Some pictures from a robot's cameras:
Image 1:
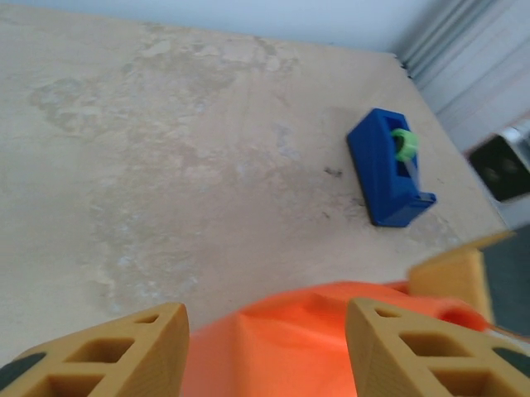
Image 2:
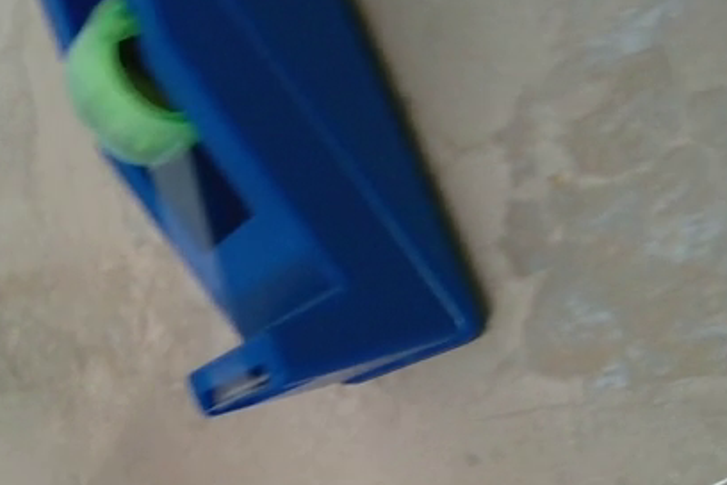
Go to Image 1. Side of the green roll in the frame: right.
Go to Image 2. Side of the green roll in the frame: left.
